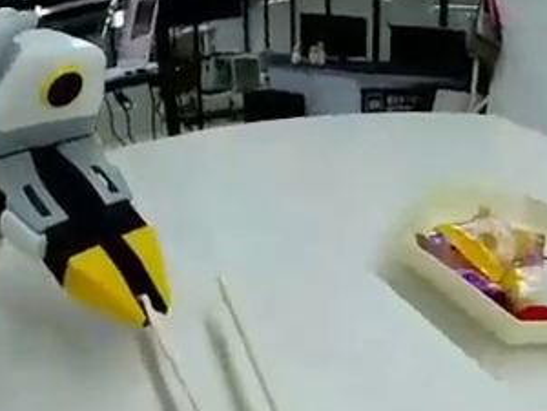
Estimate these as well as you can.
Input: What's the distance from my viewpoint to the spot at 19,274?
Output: 28.2 centimeters
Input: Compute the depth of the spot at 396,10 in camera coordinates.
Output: 362.9 centimeters
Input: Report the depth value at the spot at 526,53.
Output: 197.3 centimeters
